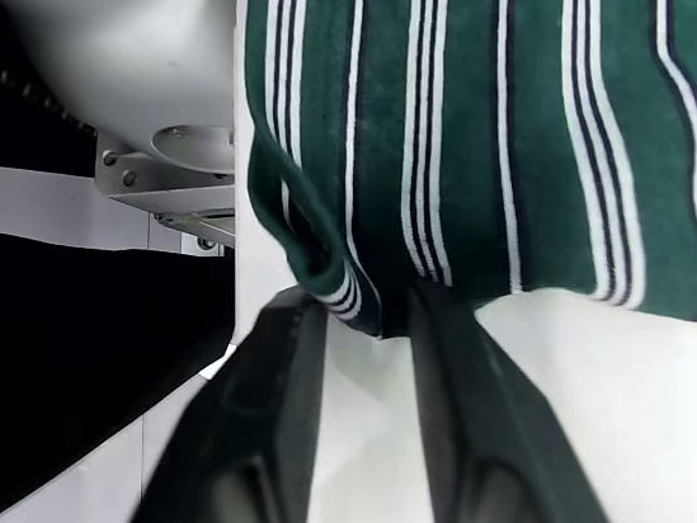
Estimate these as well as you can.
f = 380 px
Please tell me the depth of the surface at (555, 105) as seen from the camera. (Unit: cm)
It's roughly 9.3 centimetres from the lens.
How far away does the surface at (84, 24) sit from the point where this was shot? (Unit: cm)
Approximately 13.7 centimetres.
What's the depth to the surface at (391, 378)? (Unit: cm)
Roughly 9.8 centimetres.
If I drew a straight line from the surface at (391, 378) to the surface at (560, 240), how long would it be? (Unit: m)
They're about 0.053 metres apart.
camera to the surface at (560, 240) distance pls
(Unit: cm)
Its depth is about 9.1 centimetres.
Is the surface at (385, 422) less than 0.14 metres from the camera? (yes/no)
yes
